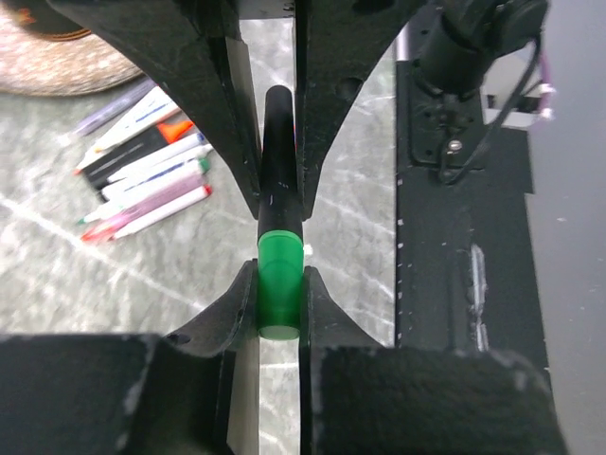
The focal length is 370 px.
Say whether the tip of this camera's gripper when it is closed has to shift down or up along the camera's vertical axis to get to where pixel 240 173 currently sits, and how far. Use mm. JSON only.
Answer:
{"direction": "up", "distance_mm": 37}

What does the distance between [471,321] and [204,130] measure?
0.860 ft

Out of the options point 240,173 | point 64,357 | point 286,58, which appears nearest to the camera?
point 64,357

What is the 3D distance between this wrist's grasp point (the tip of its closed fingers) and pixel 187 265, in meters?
0.17

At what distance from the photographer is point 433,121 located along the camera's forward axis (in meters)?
0.34

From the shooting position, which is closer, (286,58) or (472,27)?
(472,27)

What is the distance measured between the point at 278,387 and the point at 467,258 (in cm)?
18.1

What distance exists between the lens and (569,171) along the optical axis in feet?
1.10

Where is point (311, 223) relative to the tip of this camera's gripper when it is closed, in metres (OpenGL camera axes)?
(0.014, 0.023, -0.160)

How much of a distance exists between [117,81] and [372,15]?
0.32 metres

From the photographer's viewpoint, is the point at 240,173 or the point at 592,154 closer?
the point at 240,173

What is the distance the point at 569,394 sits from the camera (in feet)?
0.90

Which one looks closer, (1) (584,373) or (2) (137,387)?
(2) (137,387)

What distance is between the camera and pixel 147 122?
1.021 feet

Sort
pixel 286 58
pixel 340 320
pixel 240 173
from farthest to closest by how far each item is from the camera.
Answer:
1. pixel 286 58
2. pixel 240 173
3. pixel 340 320

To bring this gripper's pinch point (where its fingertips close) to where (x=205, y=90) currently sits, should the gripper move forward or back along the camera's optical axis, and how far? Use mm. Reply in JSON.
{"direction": "back", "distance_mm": 61}

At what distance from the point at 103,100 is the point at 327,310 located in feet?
1.10

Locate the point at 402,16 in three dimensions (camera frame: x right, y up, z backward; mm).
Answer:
(19, 39, -68)

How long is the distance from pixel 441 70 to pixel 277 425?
31.6 centimetres

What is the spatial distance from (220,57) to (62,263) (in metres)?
0.27

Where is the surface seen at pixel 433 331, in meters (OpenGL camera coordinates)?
(0.101, -0.078, -0.284)

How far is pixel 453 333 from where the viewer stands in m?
0.28

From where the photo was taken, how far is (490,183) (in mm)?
327

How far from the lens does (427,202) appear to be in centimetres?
31.9

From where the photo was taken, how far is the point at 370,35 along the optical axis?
73 millimetres

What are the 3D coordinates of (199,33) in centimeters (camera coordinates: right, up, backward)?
(-1.9, 3.7, -6.9)

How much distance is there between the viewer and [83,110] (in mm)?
332
